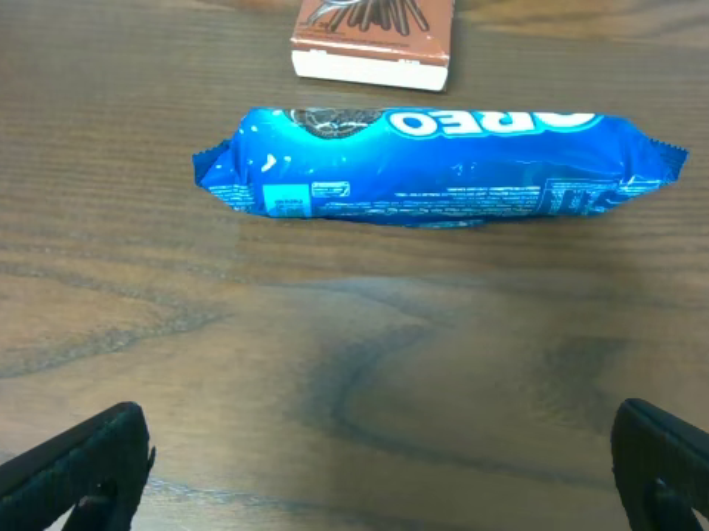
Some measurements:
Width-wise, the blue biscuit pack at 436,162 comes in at 4.6 cm.
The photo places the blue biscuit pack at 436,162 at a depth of 17.5 cm.
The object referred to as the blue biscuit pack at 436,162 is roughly 17.5 cm long.
